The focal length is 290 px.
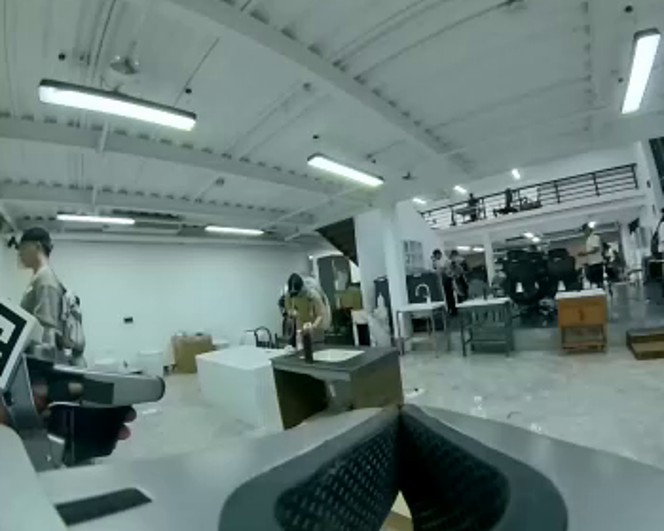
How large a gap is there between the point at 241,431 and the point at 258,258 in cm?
436.4

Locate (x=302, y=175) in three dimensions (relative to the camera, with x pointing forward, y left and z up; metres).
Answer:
(4.046, 0.440, 1.266)

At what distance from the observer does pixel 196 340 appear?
539.1 centimetres

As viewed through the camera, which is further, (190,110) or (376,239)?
(376,239)

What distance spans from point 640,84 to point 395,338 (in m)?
4.525

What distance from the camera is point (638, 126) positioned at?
1984mm

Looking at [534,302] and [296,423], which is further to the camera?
[534,302]

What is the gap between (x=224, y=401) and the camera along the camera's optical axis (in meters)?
3.009

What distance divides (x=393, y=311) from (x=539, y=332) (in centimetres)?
233.0

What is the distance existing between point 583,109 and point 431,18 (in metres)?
2.137

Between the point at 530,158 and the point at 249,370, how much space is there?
13.596ft

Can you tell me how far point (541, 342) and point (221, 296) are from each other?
19.169ft

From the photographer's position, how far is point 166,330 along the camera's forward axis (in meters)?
5.406

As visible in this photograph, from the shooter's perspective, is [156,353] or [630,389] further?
[156,353]

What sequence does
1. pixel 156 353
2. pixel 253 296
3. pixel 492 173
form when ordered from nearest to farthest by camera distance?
pixel 492 173
pixel 156 353
pixel 253 296

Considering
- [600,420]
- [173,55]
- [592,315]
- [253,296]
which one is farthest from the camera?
[253,296]

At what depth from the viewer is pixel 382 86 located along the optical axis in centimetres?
221.4

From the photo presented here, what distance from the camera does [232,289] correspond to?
613.6 cm

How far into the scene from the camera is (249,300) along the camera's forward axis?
626.3cm

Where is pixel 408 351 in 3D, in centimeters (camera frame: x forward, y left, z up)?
(447.5, -122.4, -143.5)

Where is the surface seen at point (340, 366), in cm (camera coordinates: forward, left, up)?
(156.4, -3.4, -56.5)

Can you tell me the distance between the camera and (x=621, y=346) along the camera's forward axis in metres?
2.228

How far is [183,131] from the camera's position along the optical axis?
271.9 centimetres
